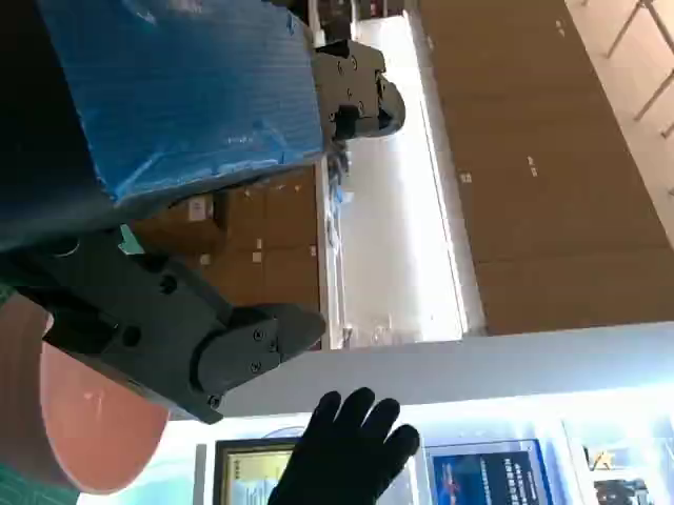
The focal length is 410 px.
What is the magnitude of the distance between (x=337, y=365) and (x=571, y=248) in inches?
47.66

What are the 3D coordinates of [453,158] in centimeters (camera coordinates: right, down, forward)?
(54.7, -45.0, 191.4)

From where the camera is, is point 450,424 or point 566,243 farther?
point 566,243

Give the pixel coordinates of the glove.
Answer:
[348, 452]

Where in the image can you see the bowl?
[84, 421]

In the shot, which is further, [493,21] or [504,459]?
[493,21]

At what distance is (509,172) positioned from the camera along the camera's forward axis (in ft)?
6.054

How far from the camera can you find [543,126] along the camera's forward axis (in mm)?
1924

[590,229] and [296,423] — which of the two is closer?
[296,423]

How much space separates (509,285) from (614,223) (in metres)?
0.526

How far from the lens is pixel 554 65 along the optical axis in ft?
6.804

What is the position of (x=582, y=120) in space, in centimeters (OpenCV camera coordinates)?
(115.6, -63.1, 191.2)

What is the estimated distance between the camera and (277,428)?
97.4 cm

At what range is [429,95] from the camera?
7.213ft

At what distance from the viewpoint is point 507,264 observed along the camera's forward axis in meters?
1.667

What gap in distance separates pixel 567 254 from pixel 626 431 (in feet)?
2.839

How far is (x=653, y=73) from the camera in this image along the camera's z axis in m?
2.402

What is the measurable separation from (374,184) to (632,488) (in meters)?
1.725

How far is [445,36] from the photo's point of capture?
2253 millimetres
